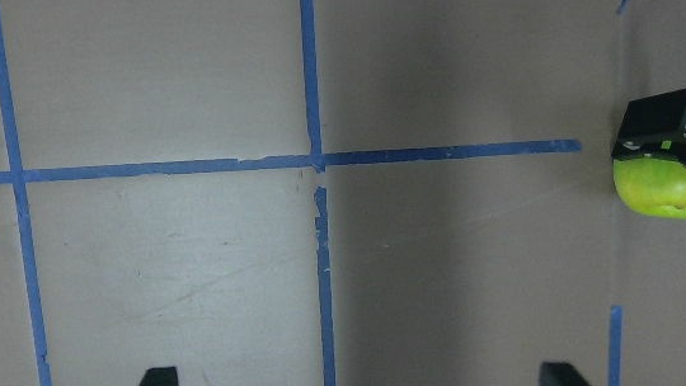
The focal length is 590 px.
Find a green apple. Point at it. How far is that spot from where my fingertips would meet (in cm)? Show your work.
Where the fingertips would meet: at (355, 377), depth: about 16.0 cm
Green apple: at (657, 188), depth: about 40.6 cm
Forward = object depth - fingertip depth = 40.6 - 16.0 = 24.6 cm
Right of the fingertips: about 22.7 cm
Down from the fingertips: about -4.2 cm
Distance = sqrt(forward^2 + right^2 + down^2) = sqrt(24.6^2 + 22.7^2 + (-4.2)^2) = 33.7 cm
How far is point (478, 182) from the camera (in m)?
0.466
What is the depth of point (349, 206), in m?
0.471
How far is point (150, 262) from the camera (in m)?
0.479
